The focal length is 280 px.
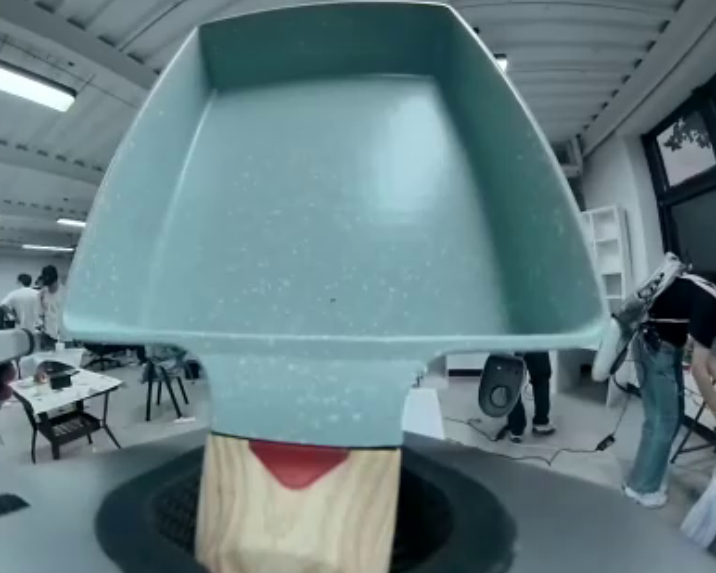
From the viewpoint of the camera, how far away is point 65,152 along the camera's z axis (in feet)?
6.470

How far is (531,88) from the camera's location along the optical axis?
2.147 m

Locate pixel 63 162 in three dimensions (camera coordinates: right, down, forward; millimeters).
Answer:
(-3420, -1544, 2097)

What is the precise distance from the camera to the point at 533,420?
2275 millimetres

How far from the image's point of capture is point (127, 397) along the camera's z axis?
270.9 centimetres

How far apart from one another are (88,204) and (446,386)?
6216 millimetres

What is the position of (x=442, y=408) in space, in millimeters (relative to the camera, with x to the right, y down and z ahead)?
(888, 1240, 2751)

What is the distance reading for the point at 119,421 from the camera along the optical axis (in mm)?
2079

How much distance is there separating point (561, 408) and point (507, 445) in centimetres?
97.7

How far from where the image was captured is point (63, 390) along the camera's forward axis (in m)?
1.173

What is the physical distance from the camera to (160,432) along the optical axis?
2.030 meters

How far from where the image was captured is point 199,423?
90.65 inches

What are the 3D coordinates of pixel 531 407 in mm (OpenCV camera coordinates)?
(1781, 1189, 2570)

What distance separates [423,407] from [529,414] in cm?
212.7

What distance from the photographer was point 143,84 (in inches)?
56.88
